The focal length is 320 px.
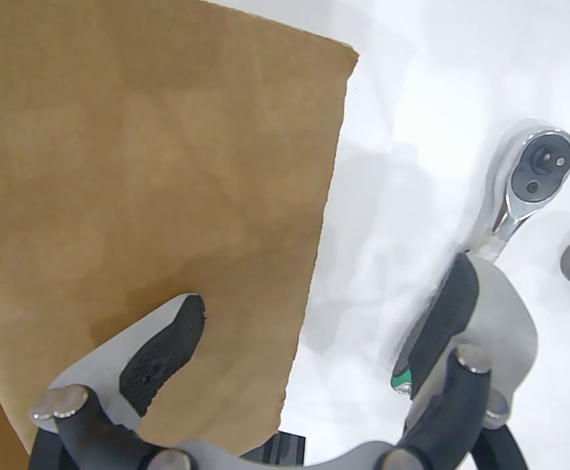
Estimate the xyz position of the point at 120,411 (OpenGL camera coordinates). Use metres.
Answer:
(-0.040, -0.043, -0.076)

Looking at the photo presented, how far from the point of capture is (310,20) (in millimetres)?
169

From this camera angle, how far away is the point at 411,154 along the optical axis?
186 mm

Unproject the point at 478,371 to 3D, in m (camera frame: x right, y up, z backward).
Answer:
(0.043, -0.031, -0.067)

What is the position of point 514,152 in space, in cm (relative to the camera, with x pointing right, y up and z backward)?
(12.4, 4.4, -16.1)

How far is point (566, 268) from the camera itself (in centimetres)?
18.3

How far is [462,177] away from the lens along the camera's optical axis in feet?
0.602

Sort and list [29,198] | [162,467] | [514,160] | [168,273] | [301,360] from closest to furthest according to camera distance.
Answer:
[162,467], [29,198], [168,273], [514,160], [301,360]

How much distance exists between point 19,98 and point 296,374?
0.269 metres

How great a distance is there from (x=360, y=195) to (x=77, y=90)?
0.158 meters

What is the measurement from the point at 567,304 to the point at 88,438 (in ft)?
0.884

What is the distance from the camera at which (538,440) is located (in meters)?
0.248

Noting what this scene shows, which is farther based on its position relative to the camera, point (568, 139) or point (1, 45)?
point (568, 139)

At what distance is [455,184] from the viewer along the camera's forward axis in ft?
0.610

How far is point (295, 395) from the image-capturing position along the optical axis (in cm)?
29.0

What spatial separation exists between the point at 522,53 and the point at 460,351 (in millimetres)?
167

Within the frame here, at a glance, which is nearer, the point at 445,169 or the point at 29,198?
the point at 29,198

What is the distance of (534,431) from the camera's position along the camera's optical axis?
0.246 meters

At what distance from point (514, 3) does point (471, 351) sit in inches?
6.88

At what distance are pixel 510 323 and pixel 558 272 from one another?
6.56 inches

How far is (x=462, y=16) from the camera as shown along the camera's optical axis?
15.1cm

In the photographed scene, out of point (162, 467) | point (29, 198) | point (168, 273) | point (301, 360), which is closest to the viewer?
point (162, 467)
